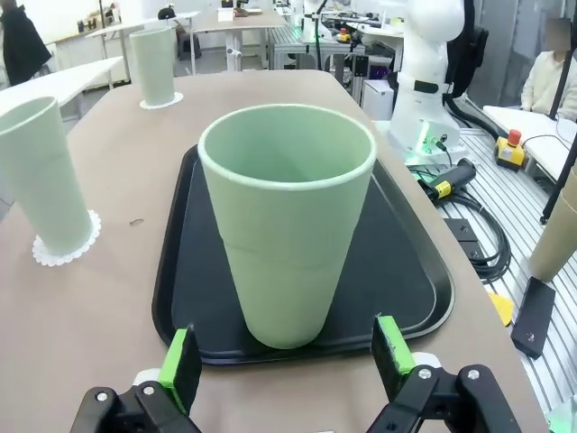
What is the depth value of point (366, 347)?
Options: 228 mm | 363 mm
228 mm
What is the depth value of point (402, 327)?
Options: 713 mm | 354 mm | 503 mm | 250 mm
250 mm
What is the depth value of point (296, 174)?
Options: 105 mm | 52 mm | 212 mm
212 mm
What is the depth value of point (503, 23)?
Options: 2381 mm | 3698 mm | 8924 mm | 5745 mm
2381 mm
